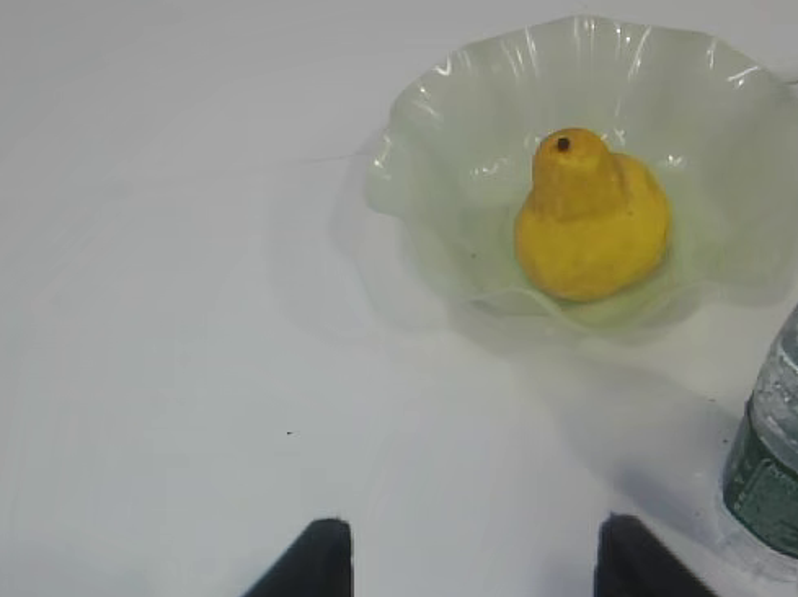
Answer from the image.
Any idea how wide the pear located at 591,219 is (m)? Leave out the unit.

0.068

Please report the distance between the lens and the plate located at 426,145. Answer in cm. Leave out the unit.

43.2

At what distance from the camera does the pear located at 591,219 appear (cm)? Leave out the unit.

36.0

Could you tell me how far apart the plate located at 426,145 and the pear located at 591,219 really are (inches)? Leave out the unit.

4.6

